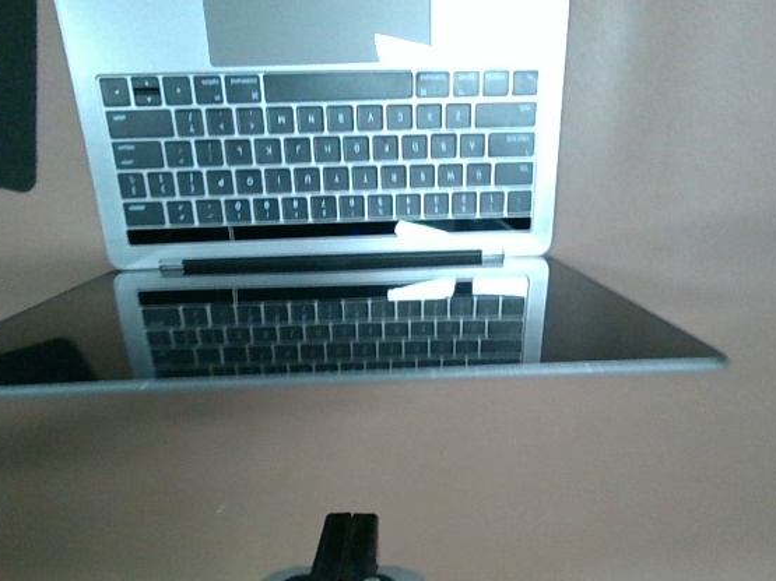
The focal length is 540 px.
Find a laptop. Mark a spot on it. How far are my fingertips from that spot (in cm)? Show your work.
Where the fingertips would meet: pixel (352, 545), depth ≈ 16.4 cm
Laptop: pixel (264, 133), depth ≈ 34.4 cm
Ahead = object depth − fingertip depth = 34.4 − 16.4 = 18.0 cm
Right of the fingertips ≈ -6.7 cm
Down from the fingertips ≈ -19.5 cm
Straight-line distance = √(ahead² + right² + down²) = √(18.0² + (-6.7)² + (-19.5)²) = 27.4 cm
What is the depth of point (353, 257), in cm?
37.6
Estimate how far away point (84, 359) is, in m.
0.231
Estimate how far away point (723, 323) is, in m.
0.411
